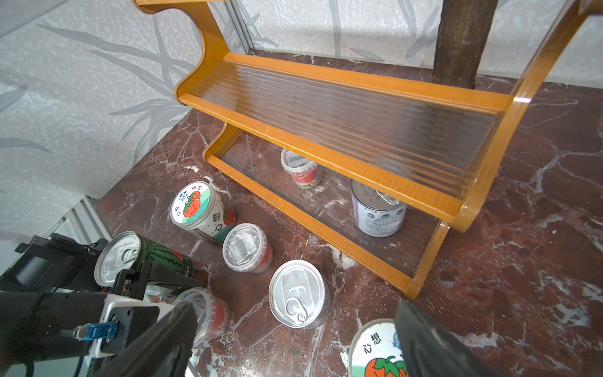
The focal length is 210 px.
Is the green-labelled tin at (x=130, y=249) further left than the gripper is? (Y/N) Y.
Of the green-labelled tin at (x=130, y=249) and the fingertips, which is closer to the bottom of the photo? The fingertips.
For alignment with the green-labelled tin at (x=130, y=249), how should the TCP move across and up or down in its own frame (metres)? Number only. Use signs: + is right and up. -0.244, -0.124
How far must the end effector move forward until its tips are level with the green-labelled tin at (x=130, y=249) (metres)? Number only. 0.179
